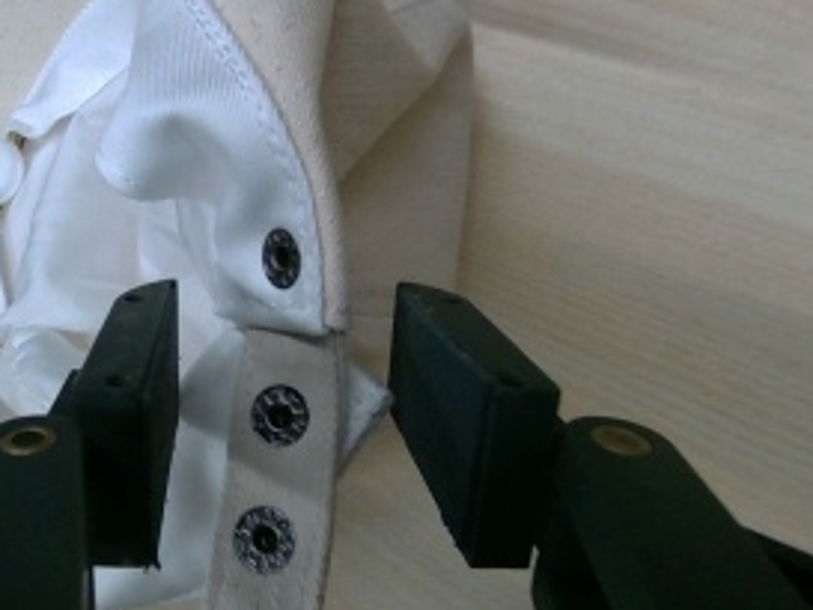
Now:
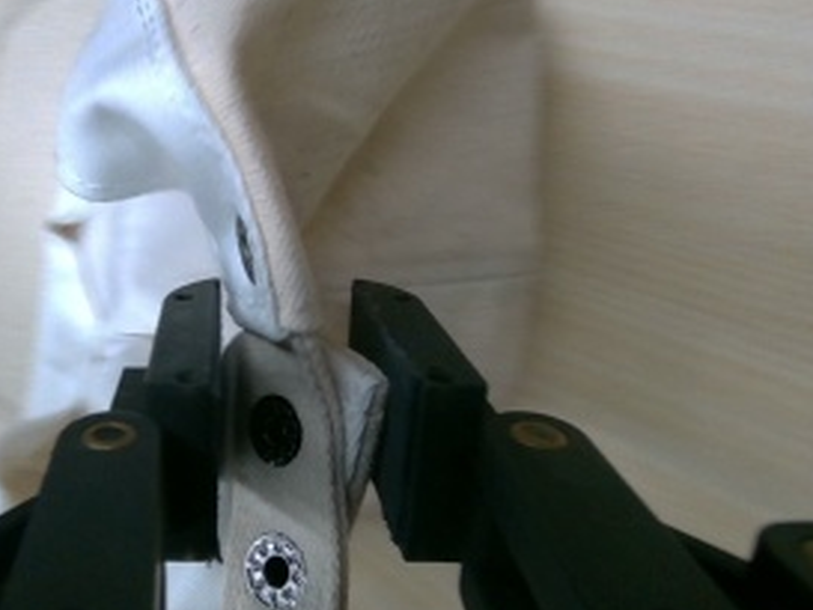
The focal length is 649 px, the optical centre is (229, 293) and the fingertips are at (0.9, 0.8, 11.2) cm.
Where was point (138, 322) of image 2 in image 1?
[45, 313]
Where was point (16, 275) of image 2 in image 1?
out of view
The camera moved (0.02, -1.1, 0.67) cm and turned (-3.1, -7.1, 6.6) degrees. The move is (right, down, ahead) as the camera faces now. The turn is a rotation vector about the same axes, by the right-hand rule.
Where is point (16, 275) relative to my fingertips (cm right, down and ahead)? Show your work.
Same point in image 1: out of view, so can't triangulate
Depth by eye ~ 29.3 cm
Right of the camera = (x - centre x) * depth / focal length = (16 - 229) * 29.3 / 649 = -9.6 cm
Down from the camera = (y - centre y) * depth / focal length = (275 - 293) * 29.3 / 649 = -0.8 cm
From the fingertips = (right, down, depth) - fingertips = (-9.6, -0.8, 29.3) - (0.9, 0.8, 11.2) = (-10.5, -1.6, 18.1) cm
Between the fingers? no
